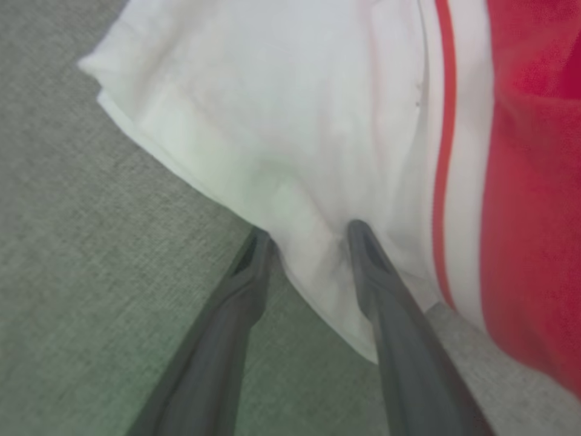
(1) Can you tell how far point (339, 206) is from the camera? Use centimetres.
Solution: Roughly 9.8 centimetres.
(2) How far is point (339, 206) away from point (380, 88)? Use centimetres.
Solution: Roughly 4.3 centimetres.
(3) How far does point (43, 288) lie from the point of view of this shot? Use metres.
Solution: Roughly 0.095 metres.
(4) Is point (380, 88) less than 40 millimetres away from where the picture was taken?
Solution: No.
